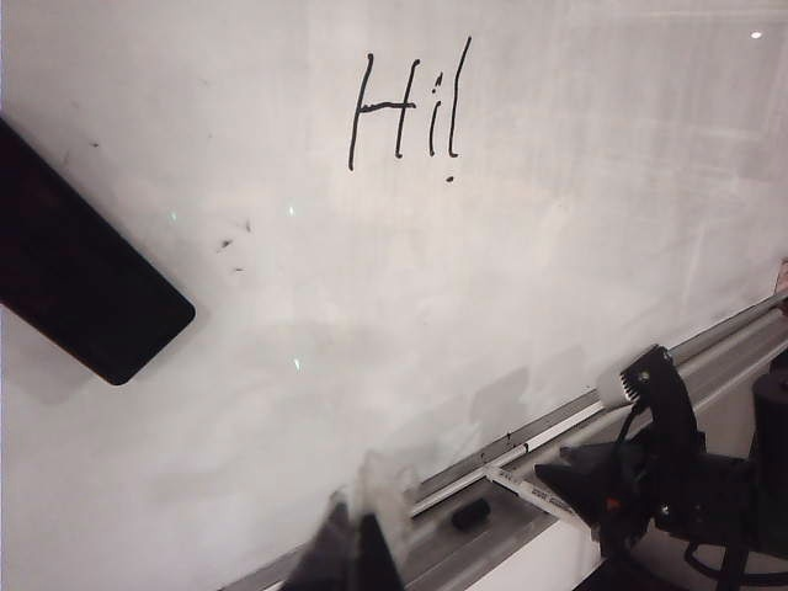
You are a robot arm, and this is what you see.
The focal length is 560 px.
How far is the whiteboard at (392, 308) from the end of the gripper fingers?
1. 2.634 metres
2. 0.284 metres
3. 0.597 metres
4. 1.254 metres
2
